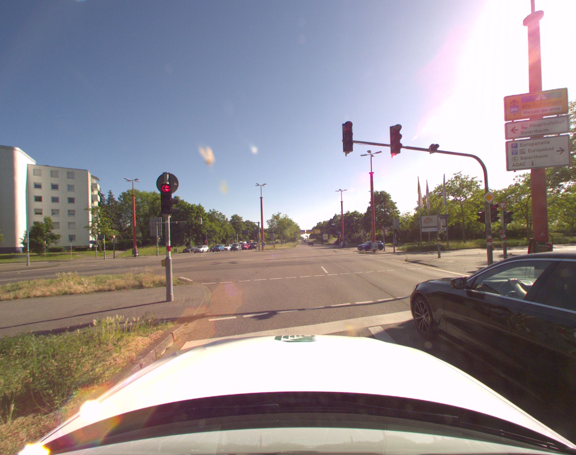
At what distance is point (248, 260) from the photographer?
2135 centimetres

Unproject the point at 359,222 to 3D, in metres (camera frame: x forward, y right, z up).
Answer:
(72.60, 20.95, 1.27)

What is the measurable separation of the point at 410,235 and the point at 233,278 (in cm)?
6468

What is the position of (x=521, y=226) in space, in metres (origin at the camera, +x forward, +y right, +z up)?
(75.12, 71.24, 0.09)

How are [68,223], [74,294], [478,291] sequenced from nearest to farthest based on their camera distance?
[478,291], [74,294], [68,223]

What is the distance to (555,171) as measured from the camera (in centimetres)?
2414

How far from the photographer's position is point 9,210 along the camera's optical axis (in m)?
48.7

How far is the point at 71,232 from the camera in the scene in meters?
56.1

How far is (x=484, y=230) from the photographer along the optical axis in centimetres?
6984

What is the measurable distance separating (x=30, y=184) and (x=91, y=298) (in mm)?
67337

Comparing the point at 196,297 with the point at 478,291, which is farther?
the point at 196,297

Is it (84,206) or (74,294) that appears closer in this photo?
(74,294)

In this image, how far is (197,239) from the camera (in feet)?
262

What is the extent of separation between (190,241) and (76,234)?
949 inches

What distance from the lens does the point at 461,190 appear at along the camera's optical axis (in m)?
34.6

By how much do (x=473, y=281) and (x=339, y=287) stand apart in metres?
5.49

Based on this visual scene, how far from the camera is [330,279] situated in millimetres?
10013

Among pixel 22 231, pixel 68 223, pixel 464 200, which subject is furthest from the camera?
pixel 68 223

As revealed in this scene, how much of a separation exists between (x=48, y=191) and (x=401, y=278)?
238 ft

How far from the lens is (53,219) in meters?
54.9

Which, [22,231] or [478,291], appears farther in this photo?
[22,231]

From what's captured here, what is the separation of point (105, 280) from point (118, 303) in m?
3.92

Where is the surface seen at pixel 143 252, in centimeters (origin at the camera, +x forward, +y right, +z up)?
(5194, -2982, -518)
